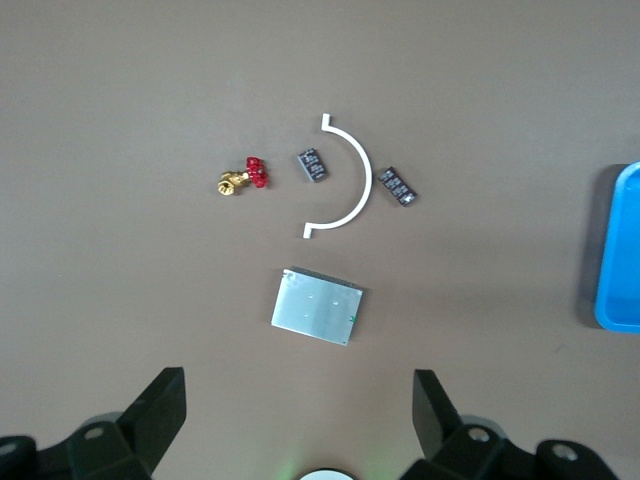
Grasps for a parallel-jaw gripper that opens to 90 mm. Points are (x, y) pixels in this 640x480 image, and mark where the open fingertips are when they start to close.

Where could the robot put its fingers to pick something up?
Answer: [[240, 177], [278, 168]]

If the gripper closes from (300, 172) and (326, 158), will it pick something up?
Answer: Yes

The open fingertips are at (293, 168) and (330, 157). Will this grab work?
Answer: Yes

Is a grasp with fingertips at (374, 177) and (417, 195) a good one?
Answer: Yes

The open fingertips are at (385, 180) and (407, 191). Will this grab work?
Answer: No

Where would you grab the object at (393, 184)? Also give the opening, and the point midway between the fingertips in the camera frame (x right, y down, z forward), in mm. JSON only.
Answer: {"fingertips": [[384, 196], [407, 177]], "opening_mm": 47, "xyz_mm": [117, -92, 620]}

